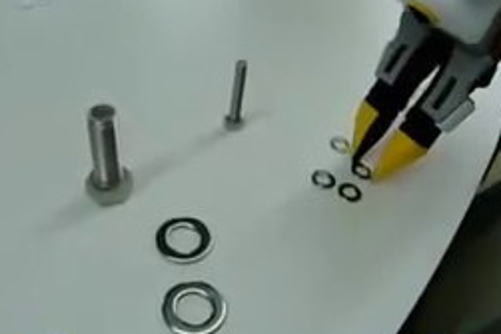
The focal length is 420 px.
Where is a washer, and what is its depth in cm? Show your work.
Position in the image: (184, 291)
Edge pixels: (162, 311), (226, 311)
Span in the image = 226 - 162 = 64 px
True span ~ 3.7 cm
Depth = focal length * true span / span in the image = 420 * 3.7 / 64 = 24.3 cm
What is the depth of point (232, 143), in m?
0.344
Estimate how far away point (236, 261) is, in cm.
26.2
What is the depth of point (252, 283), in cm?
25.1
